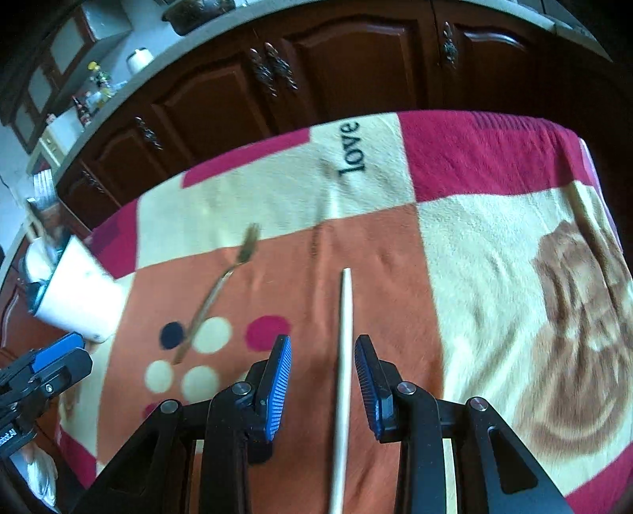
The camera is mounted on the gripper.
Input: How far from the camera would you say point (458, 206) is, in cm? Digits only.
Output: 17.0
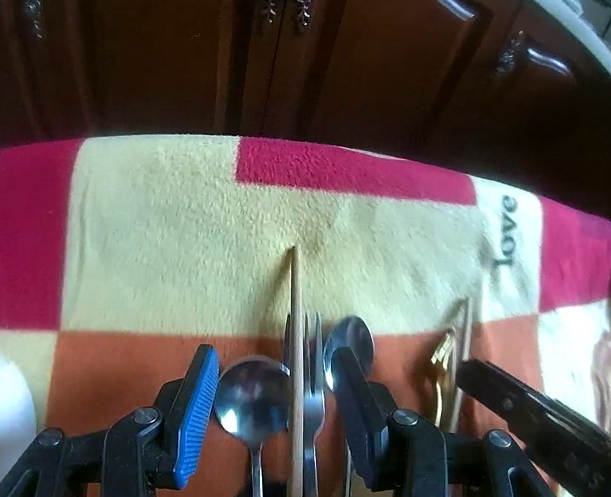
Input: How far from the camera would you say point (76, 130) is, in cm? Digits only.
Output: 52.5
